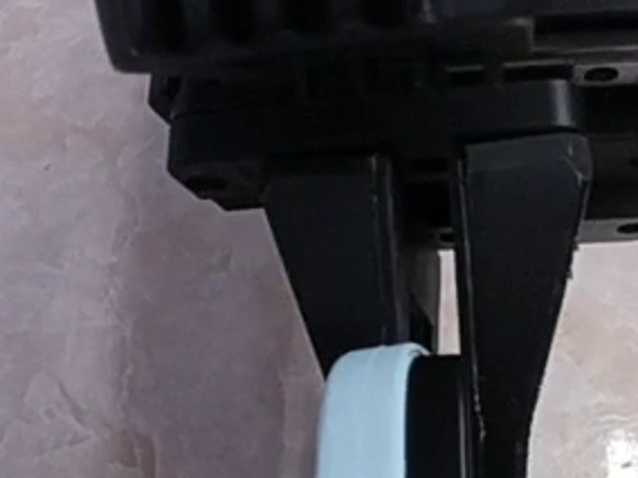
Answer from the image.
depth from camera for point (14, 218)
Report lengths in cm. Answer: approx. 31.5 centimeters
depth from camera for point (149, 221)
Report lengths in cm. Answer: approx. 30.9 centimeters
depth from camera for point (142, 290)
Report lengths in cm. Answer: approx. 28.9 centimeters
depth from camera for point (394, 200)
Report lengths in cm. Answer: approx. 12.5 centimeters
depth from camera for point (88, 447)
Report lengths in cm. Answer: approx. 25.1 centimeters
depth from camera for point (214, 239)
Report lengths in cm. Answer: approx. 30.2 centimeters
